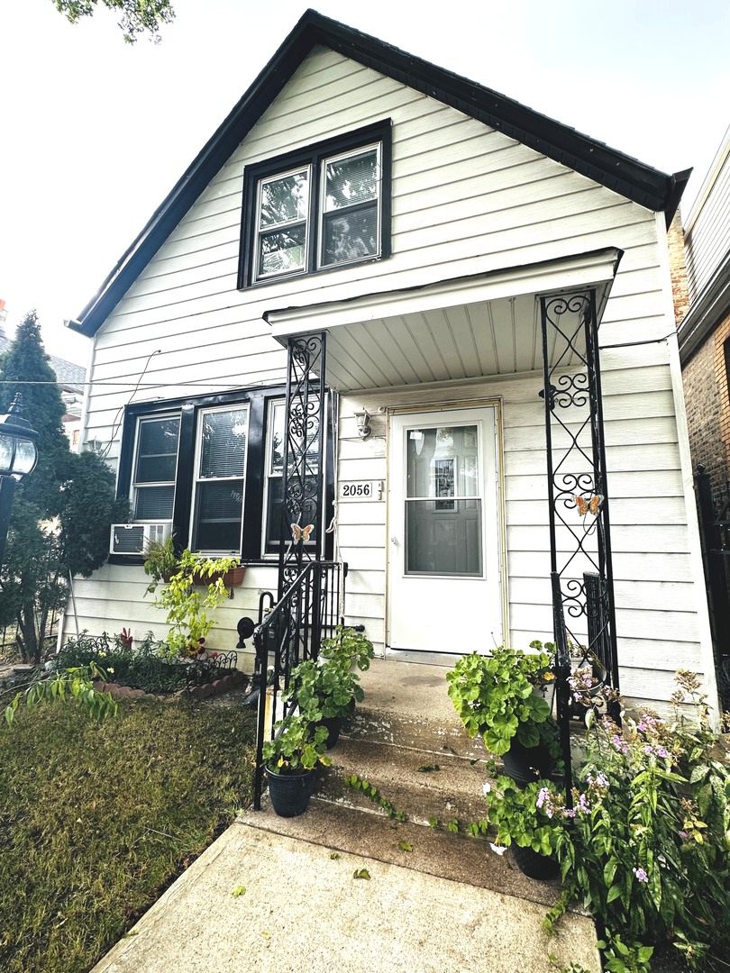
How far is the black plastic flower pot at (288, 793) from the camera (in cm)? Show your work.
Edges: (266, 780), (316, 780)
Real size ≈ 23.9 cm
Size in the image = 316 - 266 = 50 px
Focal length ≈ 430 px
Depth = focal length × real size / size in the image = 430 × 23.9 / 50 = 205.5 cm
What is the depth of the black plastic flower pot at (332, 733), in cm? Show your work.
Edges: (334, 717), (328, 749)
Real size ≈ 18.8 cm
Size in the image = √((334 - 328)² + (749 - 717)²) = 33 px
Depth = focal length × real size / size in the image = 430 × 18.8 / 33 = 245.0 cm
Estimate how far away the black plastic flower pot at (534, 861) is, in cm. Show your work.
Edges: (510, 849), (559, 872)
Real size ≈ 20.9 cm
Size in the image = √((559 - 510)² + (872 - 849)²) = 54 px
Depth = focal length × real size / size in the image = 430 × 20.9 / 54 = 166.4 cm
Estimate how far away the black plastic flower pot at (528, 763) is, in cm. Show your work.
Edges: (502, 763), (553, 763)
Real size ≈ 23.6 cm
Size in the image = 553 - 502 = 51 px
Depth = focal length × real size / size in the image = 430 × 23.6 / 51 = 199.0 cm
